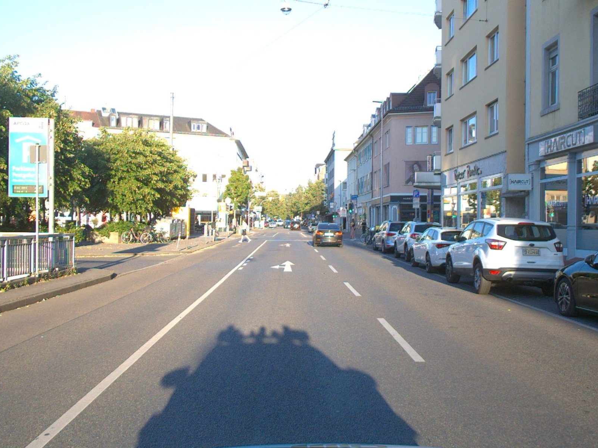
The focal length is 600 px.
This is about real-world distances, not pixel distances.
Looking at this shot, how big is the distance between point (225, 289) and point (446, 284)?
223 inches

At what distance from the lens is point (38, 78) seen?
27709 millimetres

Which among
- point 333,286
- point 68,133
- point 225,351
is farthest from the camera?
point 68,133

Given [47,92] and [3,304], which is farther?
[47,92]

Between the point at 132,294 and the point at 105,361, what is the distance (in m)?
6.78

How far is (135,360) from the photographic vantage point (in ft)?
22.0

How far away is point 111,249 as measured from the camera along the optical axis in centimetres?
3073

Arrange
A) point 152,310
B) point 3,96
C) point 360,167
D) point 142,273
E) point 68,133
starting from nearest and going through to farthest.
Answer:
point 152,310 < point 142,273 < point 3,96 < point 68,133 < point 360,167

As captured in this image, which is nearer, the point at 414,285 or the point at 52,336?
the point at 52,336

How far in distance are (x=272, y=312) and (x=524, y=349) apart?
4.25 metres

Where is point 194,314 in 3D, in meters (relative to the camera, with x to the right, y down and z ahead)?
(-1.73, 1.44, 10.01)

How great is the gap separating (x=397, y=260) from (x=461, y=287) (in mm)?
10106

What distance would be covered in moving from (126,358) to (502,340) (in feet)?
15.6

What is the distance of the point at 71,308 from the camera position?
11136 millimetres

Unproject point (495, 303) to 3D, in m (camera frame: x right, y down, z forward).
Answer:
(3.85, 1.49, 11.78)

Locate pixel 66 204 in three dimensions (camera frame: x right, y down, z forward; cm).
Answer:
(-1177, -97, 3068)

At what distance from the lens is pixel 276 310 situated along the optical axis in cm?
1051

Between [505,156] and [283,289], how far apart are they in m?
16.0

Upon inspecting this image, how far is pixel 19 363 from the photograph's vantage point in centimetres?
666

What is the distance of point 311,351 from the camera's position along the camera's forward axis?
23.5 ft

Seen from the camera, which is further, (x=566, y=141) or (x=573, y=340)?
(x=566, y=141)

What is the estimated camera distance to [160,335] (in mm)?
8163

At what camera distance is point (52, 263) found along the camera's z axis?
15.5 metres
